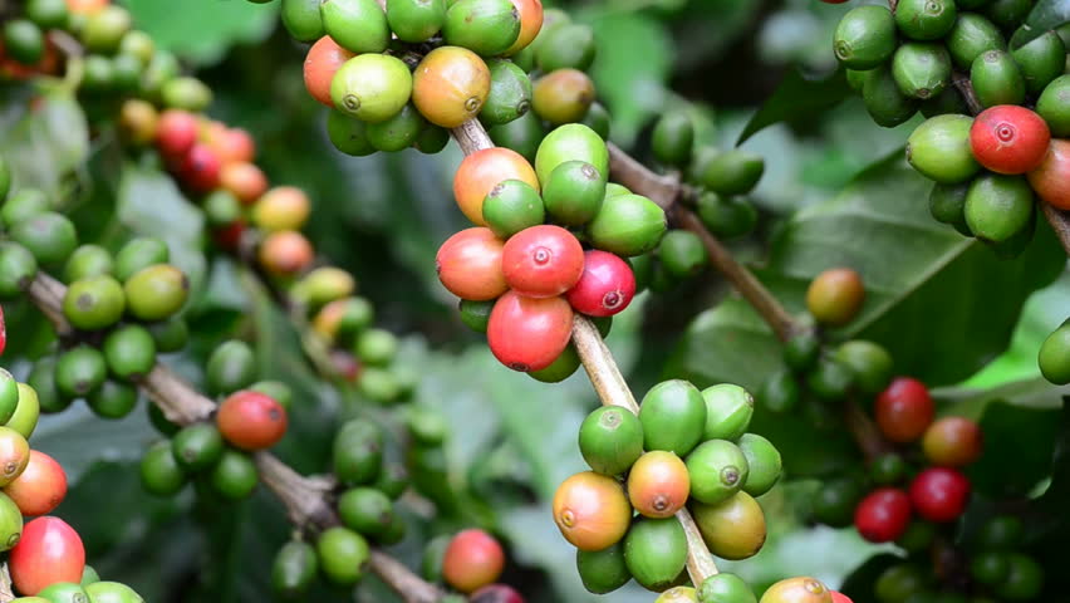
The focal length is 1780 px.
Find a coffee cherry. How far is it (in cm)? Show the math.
Position in the image: (487, 179)
Edges: (456, 199), (523, 157)
Apparent size = sqrt((523 - 456)^2 + (199 - 157)^2) = 79 px
Physical size ≈ 1.3 cm
Distance = focal length * physical size / apparent size = 1780 * 1.3 / 79 = 29.3 cm
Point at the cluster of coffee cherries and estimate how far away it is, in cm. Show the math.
Position in the image: (541, 254)
Edges: (506, 364), (584, 126)
Apparent size = sqrt((584 - 506)^2 + (364 - 126)^2) = 250 px
Physical size ≈ 4.1 cm
Distance = focal length * physical size / apparent size = 1780 * 4.1 / 250 = 29.2 cm
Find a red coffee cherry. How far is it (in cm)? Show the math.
Position in the image: (529, 331)
Edges: (487, 339), (572, 320)
Apparent size = sqrt((572 - 487)^2 + (339 - 320)^2) = 87 px
Physical size ≈ 1.4 cm
Distance = focal length * physical size / apparent size = 1780 * 1.4 / 87 = 28.6 cm
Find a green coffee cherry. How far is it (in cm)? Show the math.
Position in the image: (943, 150)
Edges: (923, 123), (966, 180)
Apparent size = sqrt((966 - 923)^2 + (180 - 123)^2) = 71 px
Physical size ≈ 1.2 cm
Distance = focal length * physical size / apparent size = 1780 * 1.2 / 71 = 30.1 cm
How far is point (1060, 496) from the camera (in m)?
0.359
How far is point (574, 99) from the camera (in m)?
0.353
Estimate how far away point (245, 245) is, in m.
0.506
